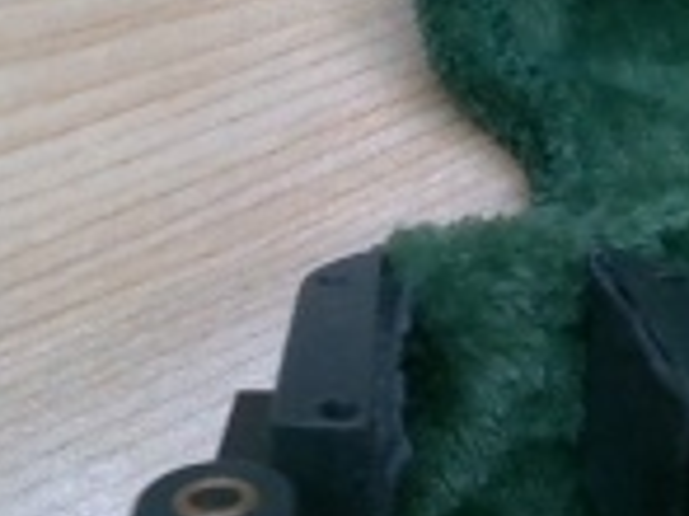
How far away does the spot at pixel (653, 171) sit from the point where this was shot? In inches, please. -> It's roughly 4.2 inches from the lens.
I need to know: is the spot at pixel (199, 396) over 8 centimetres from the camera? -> Yes.
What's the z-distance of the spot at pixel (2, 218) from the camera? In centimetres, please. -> It's roughly 12.4 centimetres from the lens.
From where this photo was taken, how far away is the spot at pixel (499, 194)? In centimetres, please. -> Close to 11.9 centimetres.
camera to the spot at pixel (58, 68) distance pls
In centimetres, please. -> It's 13.4 centimetres away.
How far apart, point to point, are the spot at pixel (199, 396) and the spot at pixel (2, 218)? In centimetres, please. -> ~3.3 centimetres
